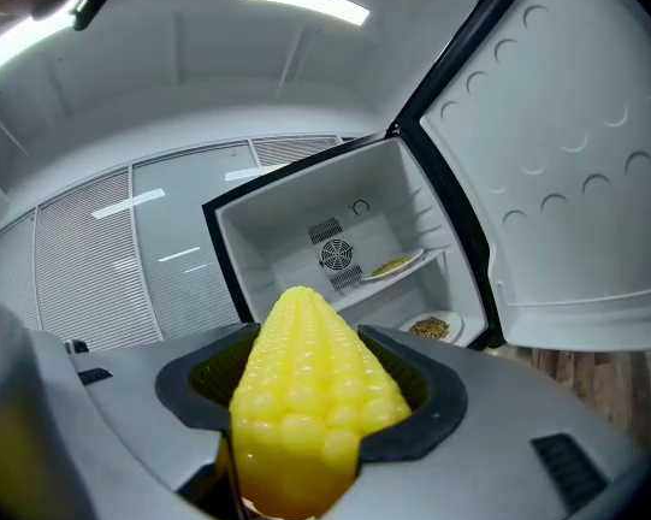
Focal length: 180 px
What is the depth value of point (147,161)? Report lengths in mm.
985 mm
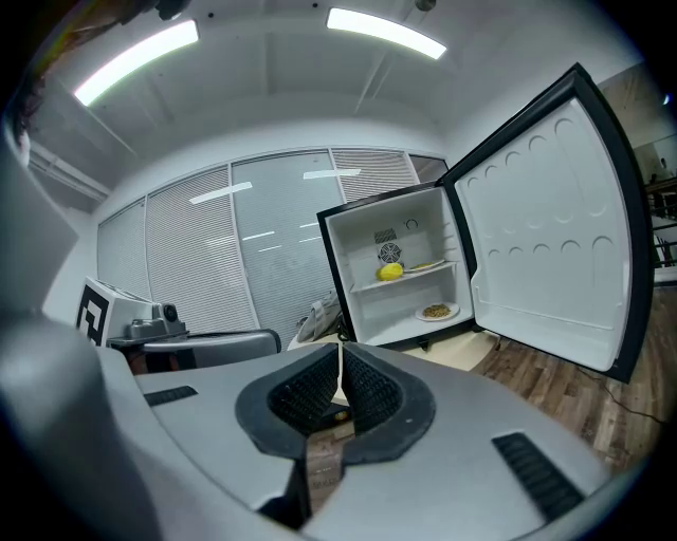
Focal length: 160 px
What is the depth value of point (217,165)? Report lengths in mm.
1277 mm
